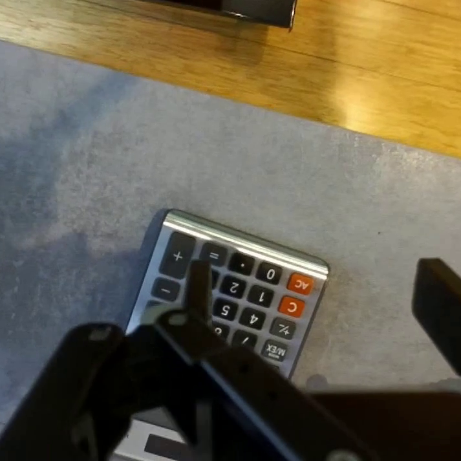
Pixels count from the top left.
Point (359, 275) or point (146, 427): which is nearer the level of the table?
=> point (359, 275)
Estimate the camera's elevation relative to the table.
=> 27.5 centimeters
